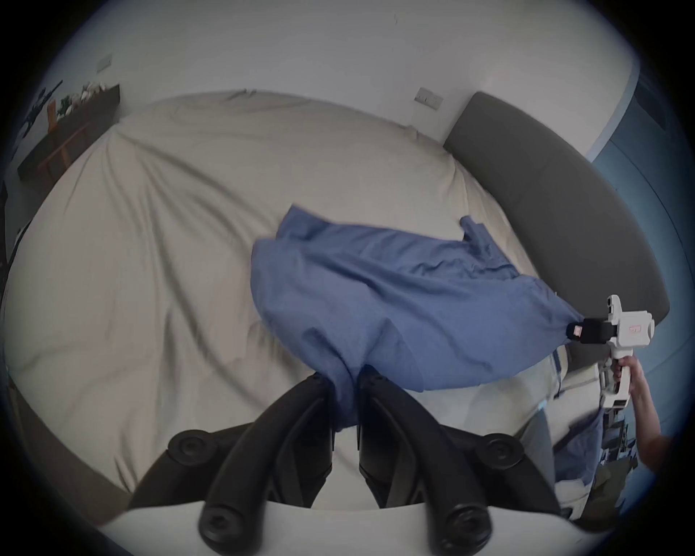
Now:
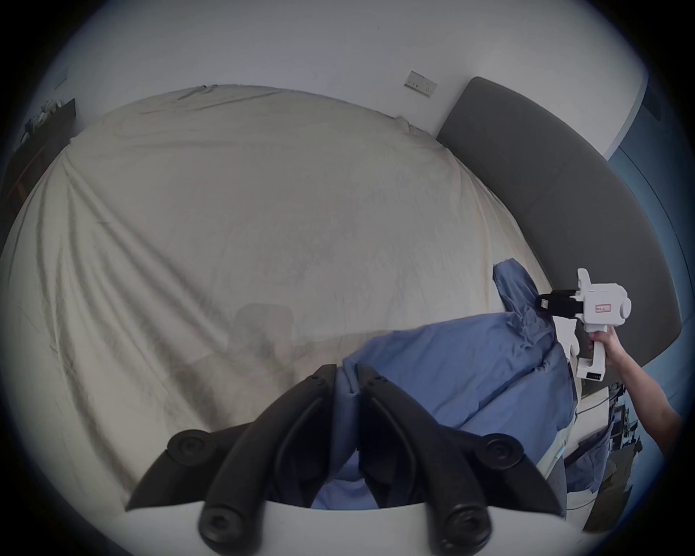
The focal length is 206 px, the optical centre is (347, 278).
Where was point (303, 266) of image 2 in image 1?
[331, 204]
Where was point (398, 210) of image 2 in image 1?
[393, 188]
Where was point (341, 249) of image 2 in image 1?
[353, 200]
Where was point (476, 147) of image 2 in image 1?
[475, 153]
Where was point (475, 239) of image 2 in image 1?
[454, 214]
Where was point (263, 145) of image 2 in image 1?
[304, 141]
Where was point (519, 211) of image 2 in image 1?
[507, 206]
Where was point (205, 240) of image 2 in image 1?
[274, 185]
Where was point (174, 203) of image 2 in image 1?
[250, 166]
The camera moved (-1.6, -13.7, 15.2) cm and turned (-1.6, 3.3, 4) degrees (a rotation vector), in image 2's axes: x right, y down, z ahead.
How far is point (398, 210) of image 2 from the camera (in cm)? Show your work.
In image 1: (393, 188)
Lens distortion: too large to triangulate
Depth ≈ 34.3 cm
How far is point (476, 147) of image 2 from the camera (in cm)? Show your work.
In image 1: (475, 153)
Lens distortion: too large to triangulate
Depth ≈ 74.6 cm
